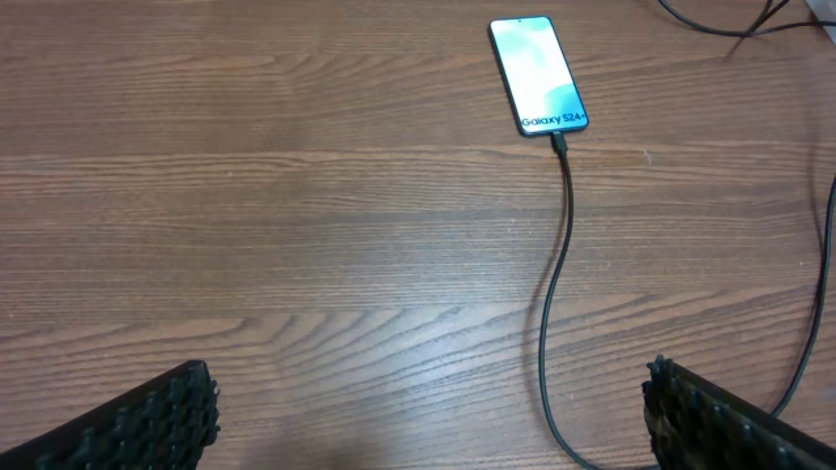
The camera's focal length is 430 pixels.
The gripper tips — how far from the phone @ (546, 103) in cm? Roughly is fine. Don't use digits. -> forty-two centimetres
